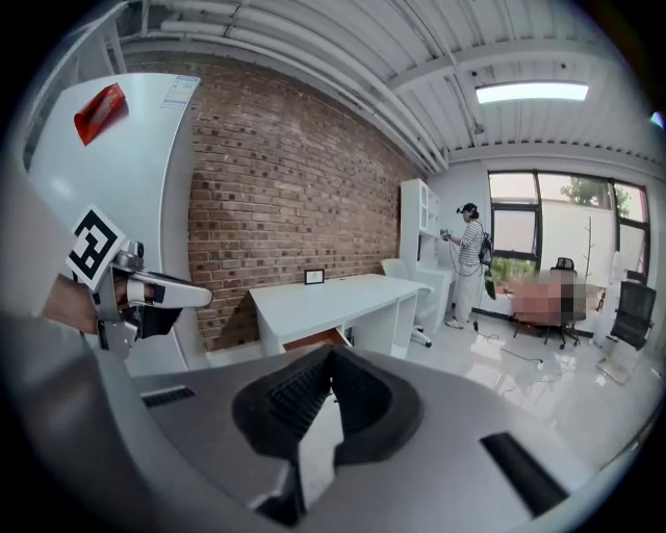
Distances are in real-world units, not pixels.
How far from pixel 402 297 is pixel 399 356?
2.328 ft

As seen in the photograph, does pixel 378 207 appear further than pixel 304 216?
Yes

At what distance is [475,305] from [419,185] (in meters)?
2.248

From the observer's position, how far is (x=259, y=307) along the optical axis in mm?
691

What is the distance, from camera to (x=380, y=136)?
1593 millimetres

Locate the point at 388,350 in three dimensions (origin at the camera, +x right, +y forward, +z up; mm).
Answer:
(436, 1136, -646)

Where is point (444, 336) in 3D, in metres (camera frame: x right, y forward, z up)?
(1.391, 1.644, -0.846)

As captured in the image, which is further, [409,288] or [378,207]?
[378,207]

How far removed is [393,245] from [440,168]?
192.5cm

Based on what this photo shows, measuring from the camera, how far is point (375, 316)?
1218 millimetres

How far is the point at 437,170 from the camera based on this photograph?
7.473 ft

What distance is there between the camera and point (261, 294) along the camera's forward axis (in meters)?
0.879

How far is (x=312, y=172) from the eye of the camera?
1.113 meters

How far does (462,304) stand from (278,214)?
93.30 inches

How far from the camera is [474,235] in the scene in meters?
1.505

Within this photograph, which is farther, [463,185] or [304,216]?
[463,185]

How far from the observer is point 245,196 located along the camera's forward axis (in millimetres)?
853

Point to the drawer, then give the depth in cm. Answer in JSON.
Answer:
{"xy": [312, 339], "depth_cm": 76.0}
